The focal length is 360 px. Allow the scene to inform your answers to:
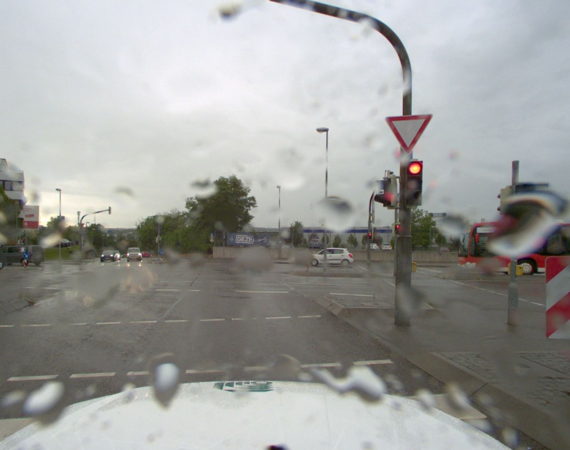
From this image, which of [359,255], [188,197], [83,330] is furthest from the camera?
[188,197]

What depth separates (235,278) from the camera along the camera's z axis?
16.9 metres

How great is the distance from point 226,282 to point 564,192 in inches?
433

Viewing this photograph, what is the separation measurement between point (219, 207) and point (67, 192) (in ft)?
71.3

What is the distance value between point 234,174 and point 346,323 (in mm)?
44950

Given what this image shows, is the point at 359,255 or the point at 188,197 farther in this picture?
the point at 188,197

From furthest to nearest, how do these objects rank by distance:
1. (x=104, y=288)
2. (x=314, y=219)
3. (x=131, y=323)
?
(x=314, y=219), (x=104, y=288), (x=131, y=323)

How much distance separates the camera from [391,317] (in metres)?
7.83

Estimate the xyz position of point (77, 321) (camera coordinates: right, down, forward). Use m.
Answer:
(-4.31, 1.97, 6.93)

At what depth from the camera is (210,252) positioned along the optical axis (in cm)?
5259

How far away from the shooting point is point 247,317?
7.47 m

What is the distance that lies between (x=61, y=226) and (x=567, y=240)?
140 ft

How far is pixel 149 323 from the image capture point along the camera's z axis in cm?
684

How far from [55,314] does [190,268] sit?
17.1 metres

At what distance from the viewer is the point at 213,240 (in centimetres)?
4745

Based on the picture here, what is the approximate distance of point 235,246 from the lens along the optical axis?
49.6 m

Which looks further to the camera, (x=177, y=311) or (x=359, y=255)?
(x=359, y=255)

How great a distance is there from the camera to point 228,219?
160 feet

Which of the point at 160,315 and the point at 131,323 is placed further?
the point at 160,315

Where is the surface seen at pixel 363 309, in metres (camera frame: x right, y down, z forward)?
(1.71, 1.86, 8.27)

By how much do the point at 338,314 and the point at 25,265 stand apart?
825 centimetres

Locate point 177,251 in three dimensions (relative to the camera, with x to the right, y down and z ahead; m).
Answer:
(-23.41, 5.56, 75.37)

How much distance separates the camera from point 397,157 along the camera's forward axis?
7410 mm
